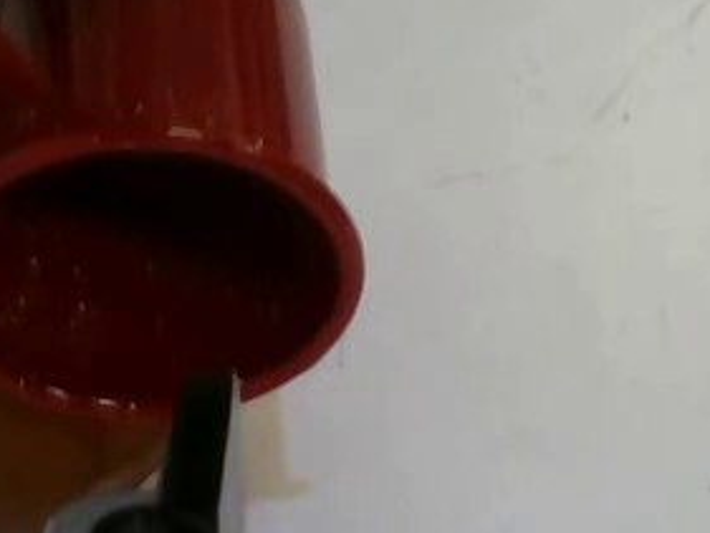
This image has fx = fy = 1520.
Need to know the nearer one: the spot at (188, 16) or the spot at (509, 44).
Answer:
The spot at (188, 16).
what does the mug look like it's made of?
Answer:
something shiny, maybe glazed ceramic or plastic
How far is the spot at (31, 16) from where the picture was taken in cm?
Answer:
33.5 cm.
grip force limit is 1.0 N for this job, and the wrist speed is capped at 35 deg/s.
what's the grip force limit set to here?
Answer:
the grip force limit is 1.0 N.
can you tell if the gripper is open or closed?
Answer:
not clearly, only part of it shows
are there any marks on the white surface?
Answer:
yes, it has a few faint dark scuffs and a small dark speck.
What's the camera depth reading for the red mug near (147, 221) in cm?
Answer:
40.8 cm.
